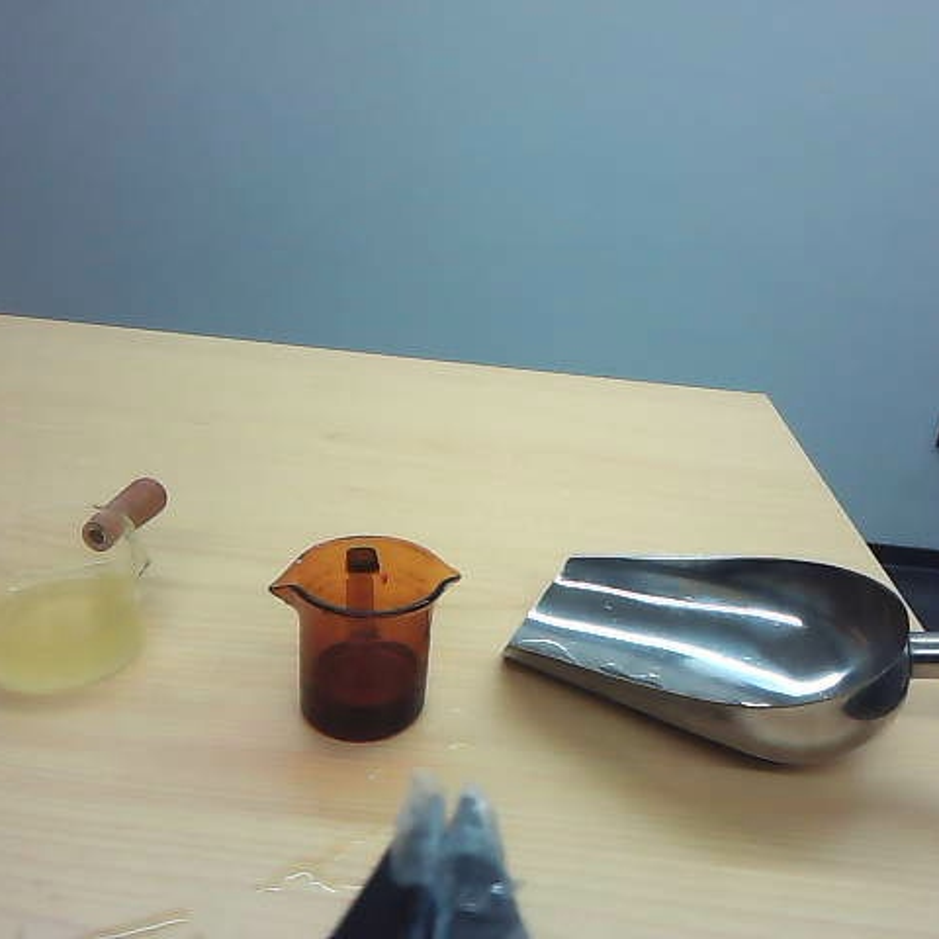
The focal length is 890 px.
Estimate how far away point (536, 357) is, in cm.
184.4
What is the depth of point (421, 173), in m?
1.68
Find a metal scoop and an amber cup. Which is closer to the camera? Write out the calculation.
Metal scoop: pixel (720, 644), depth ≈ 39.2 cm
Amber cup: pixel (364, 636), depth ≈ 32.4 cm
Comparison: 32.4 < 39.2
Closer: amber cup
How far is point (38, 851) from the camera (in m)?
0.28
